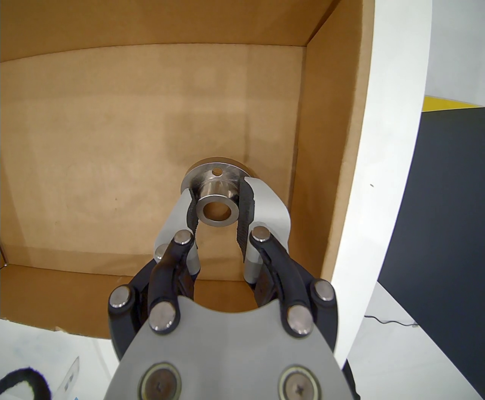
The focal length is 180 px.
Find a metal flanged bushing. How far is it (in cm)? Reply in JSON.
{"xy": [214, 179], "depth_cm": 12.4}
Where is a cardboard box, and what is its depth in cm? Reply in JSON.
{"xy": [116, 95], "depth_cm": 13.6}
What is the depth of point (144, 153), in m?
0.15
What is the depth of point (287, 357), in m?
0.05
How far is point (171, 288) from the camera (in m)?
0.07
